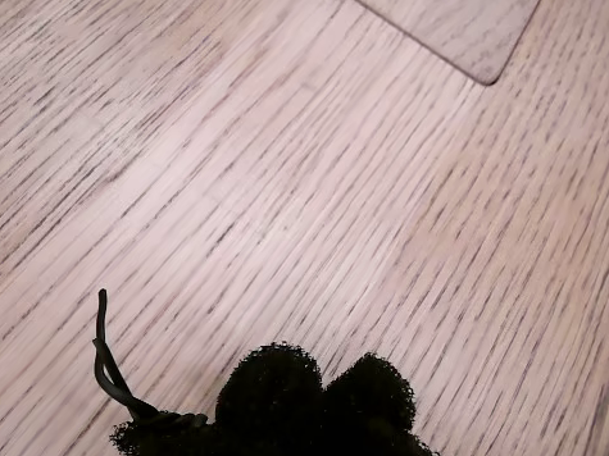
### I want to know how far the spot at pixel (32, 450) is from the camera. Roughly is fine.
About 9 cm

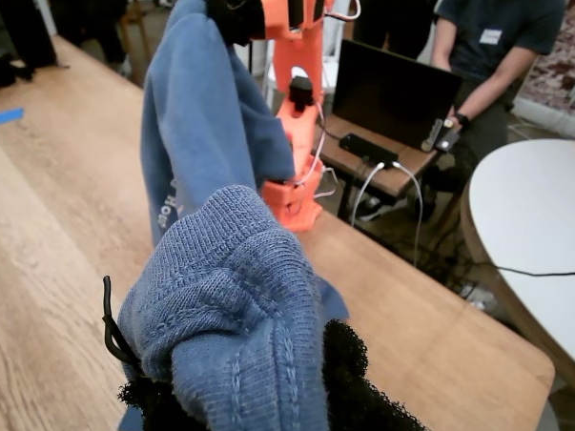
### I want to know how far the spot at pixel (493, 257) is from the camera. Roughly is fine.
About 51 cm

